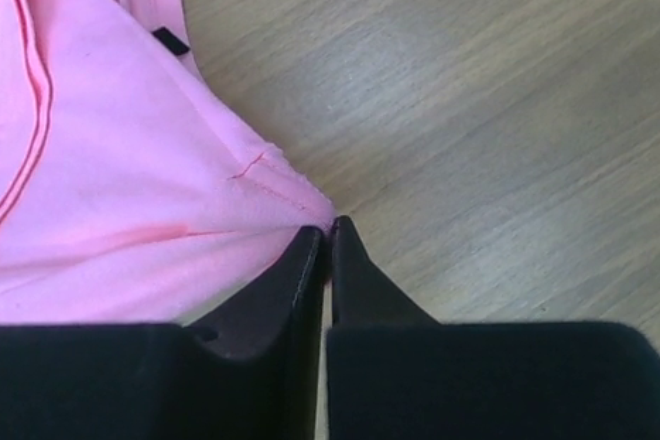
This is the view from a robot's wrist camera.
**Question:** Give the horizontal offset in the image from the fingertips to the small black tag.
**Answer:** 2.7 inches left

**Question:** Hey, is the hand aimed at the pink cloth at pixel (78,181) to within about 2 inches?
**Answer:** No

**Question:** How far is it, along the gripper's heading, from the fingertips to the pink cloth?
**Answer:** 2.1 inches

**Question:** Need depth of the small black tag from the camera.
**Answer:** 9.4 inches

